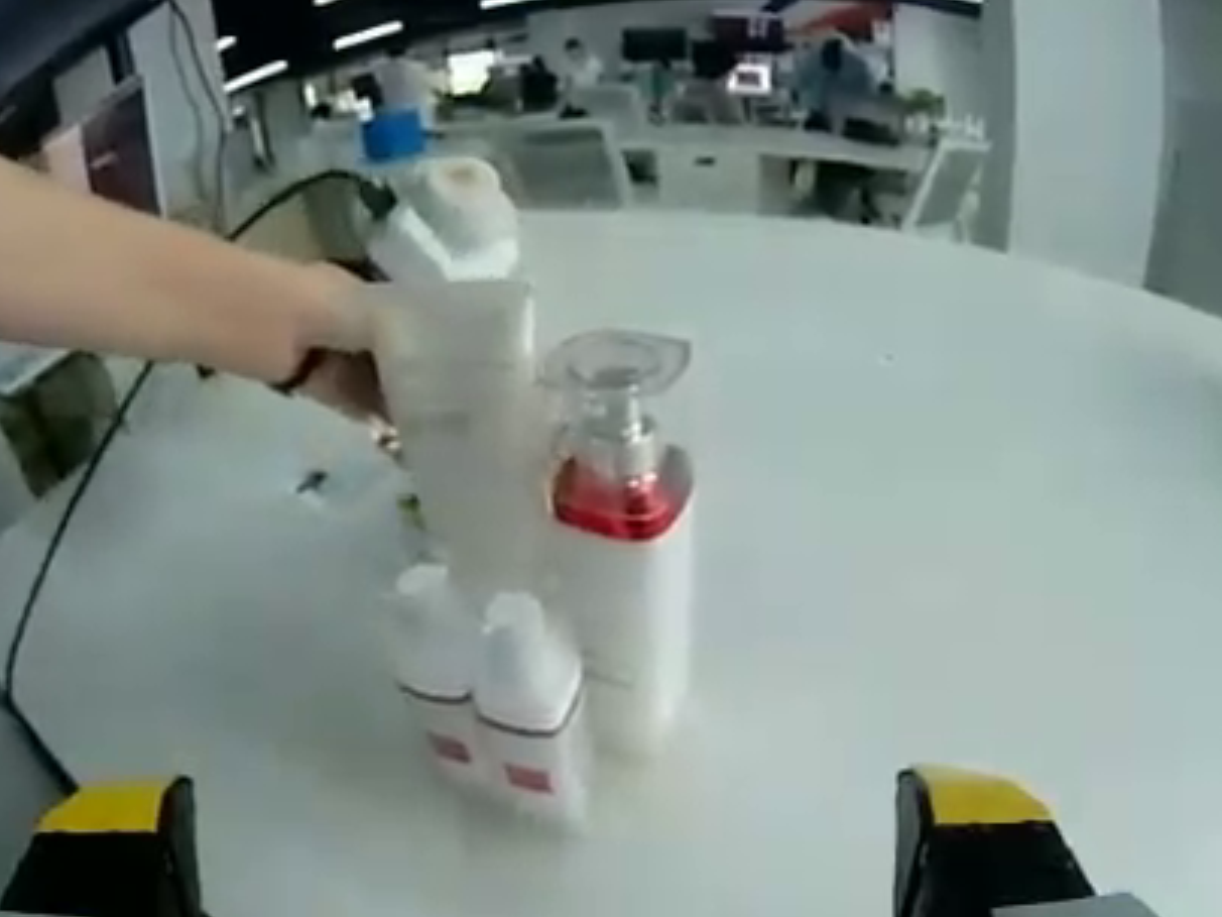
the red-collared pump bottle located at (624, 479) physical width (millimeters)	43
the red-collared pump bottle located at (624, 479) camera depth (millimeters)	182
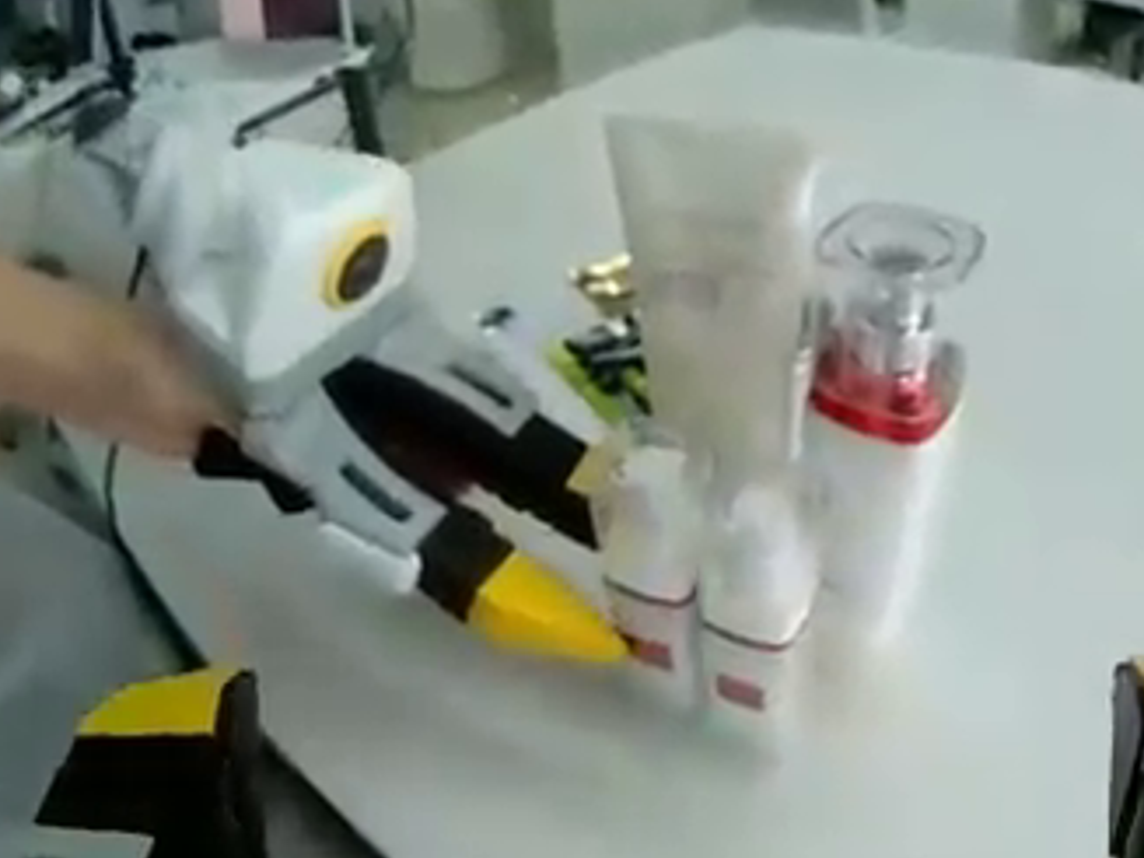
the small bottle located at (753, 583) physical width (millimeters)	28
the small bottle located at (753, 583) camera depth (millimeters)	175
